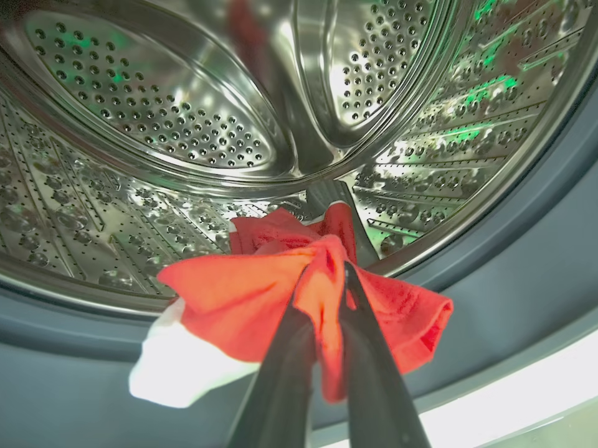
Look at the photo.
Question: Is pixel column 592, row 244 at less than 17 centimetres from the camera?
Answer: Yes

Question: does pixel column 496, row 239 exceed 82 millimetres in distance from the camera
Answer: Yes

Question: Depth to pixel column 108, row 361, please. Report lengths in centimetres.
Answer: 17.1 centimetres

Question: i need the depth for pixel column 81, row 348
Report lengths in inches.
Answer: 6.6 inches

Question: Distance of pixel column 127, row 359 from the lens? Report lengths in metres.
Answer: 0.176 metres

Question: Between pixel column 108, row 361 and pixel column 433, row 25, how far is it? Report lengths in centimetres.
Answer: 37.6 centimetres

